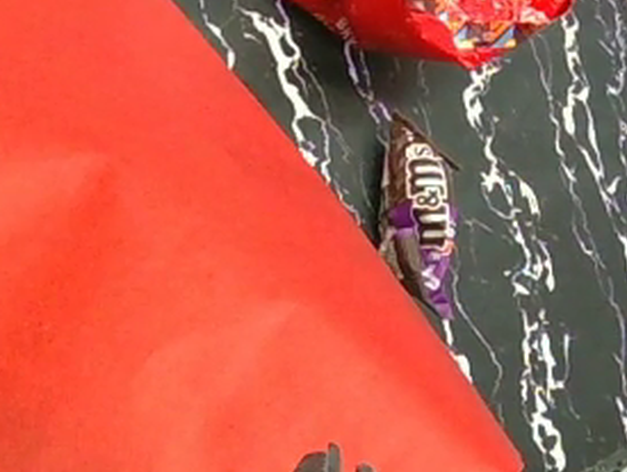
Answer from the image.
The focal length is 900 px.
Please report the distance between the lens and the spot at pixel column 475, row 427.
26.9 cm
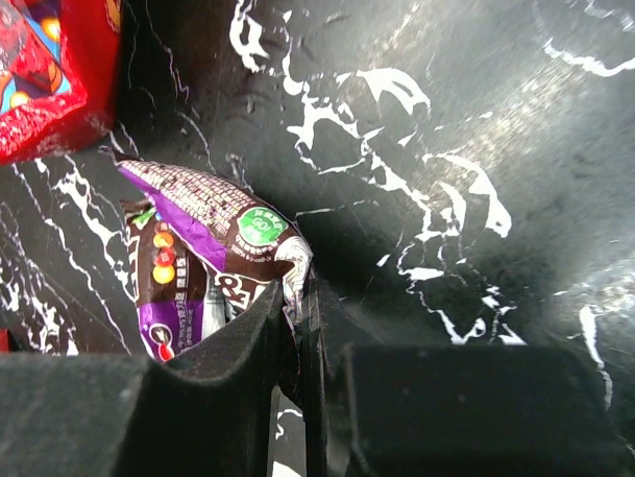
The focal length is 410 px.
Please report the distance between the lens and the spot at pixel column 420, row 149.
14.9 cm
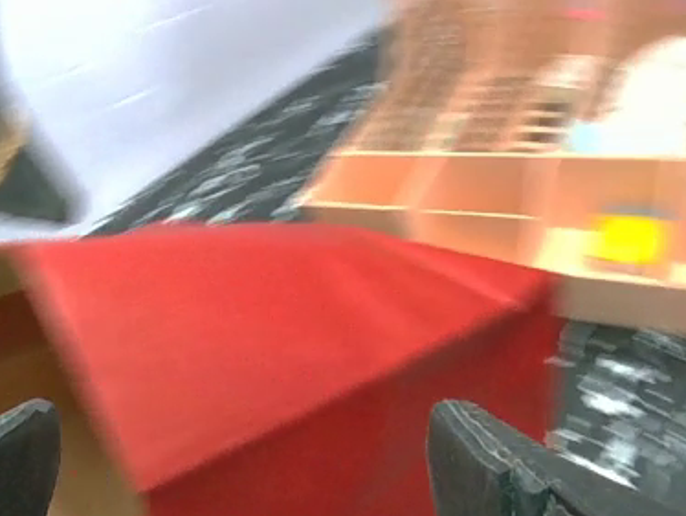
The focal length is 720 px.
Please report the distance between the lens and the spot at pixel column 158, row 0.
79.0 cm
